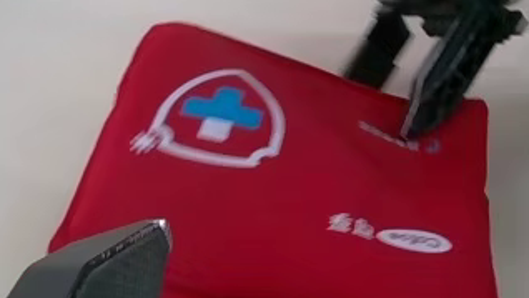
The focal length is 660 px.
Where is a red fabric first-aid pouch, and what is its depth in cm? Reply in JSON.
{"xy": [331, 238], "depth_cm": 24.8}
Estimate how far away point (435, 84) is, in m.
0.309
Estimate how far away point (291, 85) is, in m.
0.299
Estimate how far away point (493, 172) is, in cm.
35.3
